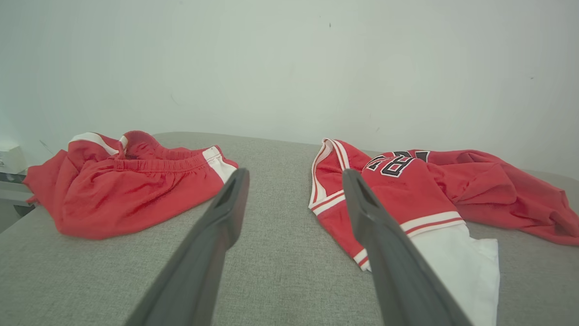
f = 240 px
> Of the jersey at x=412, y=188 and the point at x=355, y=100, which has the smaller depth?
The jersey at x=412, y=188 is in front.
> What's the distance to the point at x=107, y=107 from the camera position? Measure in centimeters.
The depth is 66.0cm.
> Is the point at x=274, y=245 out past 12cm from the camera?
Yes.
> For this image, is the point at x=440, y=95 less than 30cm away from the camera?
No.
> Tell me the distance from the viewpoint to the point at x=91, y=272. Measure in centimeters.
I'd estimate 20.7cm.
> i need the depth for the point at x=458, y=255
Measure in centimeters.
Depth: 24.5cm.
